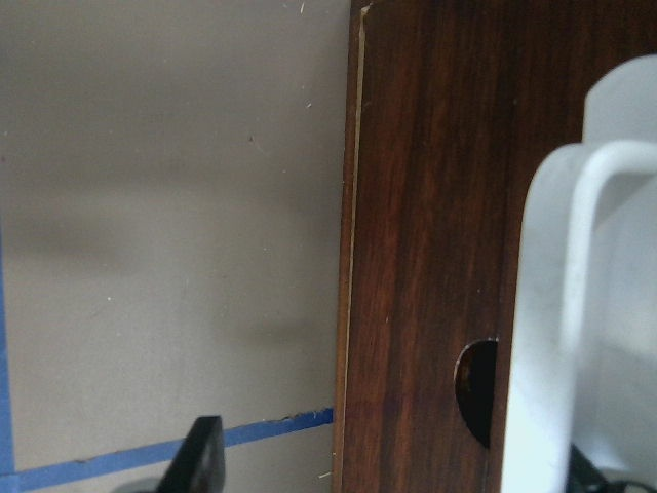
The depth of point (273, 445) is 0.26 m.
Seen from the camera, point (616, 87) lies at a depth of 0.12 m.
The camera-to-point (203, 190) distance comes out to 0.22 m.
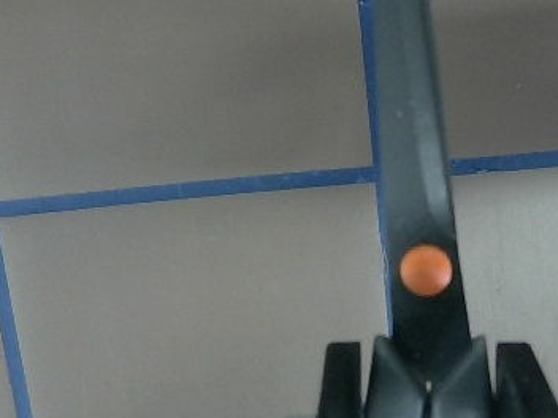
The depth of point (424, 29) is 0.13 m.
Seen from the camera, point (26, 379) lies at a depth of 0.48 m.
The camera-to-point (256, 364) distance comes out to 0.46 m.
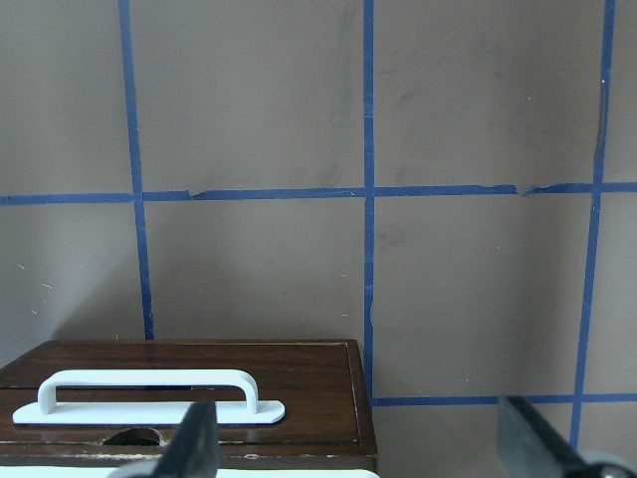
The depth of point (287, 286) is 0.50 m.
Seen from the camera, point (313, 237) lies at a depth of 0.49 m.
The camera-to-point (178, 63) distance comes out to 0.46 m.
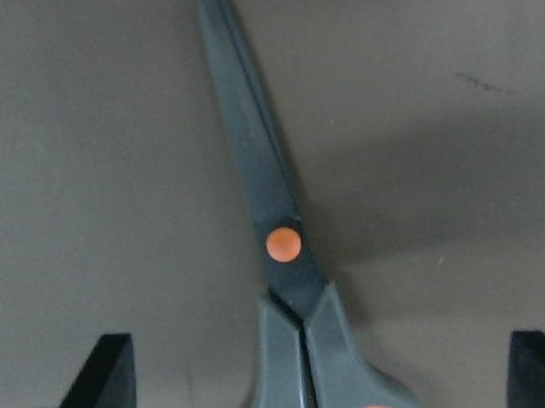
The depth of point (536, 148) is 0.18 m.
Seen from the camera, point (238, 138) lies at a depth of 0.18 m.
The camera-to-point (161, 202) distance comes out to 0.19 m.
